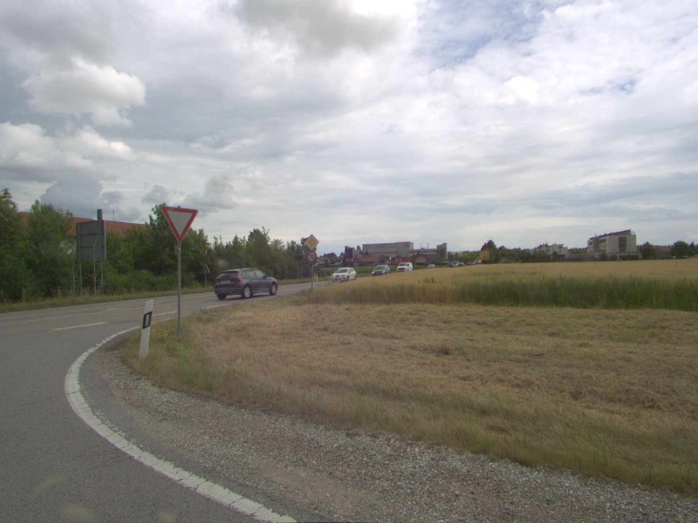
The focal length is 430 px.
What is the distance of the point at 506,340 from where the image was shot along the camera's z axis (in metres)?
9.35

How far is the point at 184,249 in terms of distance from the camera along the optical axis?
137ft

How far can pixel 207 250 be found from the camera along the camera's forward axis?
46699 millimetres

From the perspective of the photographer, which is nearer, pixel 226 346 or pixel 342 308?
pixel 226 346

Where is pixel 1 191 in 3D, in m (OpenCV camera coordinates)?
(-22.65, -4.39, 26.61)

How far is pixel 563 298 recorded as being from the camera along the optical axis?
49.7ft

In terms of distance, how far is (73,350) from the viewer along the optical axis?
7.88m

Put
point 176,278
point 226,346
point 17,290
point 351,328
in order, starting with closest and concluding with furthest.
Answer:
point 226,346 < point 351,328 < point 17,290 < point 176,278

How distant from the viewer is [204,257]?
148ft

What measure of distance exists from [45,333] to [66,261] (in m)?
23.8

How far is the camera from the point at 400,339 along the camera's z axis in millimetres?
9251

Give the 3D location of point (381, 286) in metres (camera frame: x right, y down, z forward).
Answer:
(1.30, 1.00, 17.62)

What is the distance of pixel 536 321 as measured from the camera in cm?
1188

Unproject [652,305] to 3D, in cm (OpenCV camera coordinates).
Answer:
(982, 138, 1454)

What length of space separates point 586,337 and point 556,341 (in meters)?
1.05

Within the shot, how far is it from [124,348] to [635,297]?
1553cm

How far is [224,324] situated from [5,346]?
15.2 feet

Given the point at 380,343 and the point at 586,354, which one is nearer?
the point at 586,354

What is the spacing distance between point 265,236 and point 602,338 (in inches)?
2026

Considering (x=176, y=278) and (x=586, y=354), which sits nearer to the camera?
(x=586, y=354)

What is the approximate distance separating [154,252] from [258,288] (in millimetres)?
23062

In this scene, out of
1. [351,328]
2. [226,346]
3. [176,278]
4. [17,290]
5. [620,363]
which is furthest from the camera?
[176,278]

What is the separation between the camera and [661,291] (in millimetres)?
15013
